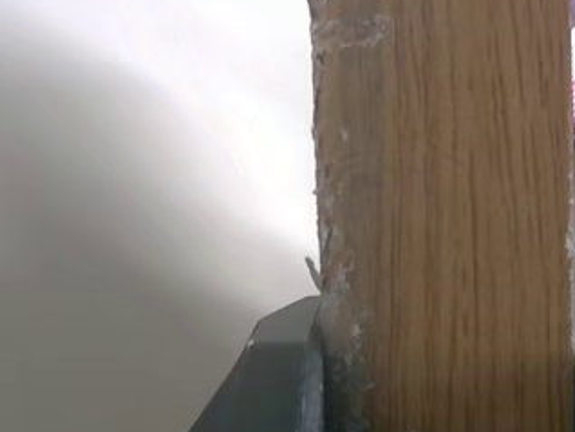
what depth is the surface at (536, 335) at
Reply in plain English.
The surface at (536, 335) appears at a camera distance of 2.7in.

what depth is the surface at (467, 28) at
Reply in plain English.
The surface at (467, 28) appears at a camera distance of 2.9in.

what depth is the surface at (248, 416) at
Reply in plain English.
The surface at (248, 416) appears at a camera distance of 2.5in.

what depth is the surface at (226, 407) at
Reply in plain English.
The surface at (226, 407) appears at a camera distance of 2.5in.

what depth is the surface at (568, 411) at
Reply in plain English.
The surface at (568, 411) appears at a camera distance of 2.7in.

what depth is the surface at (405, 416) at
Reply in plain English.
The surface at (405, 416) appears at a camera distance of 2.7in.

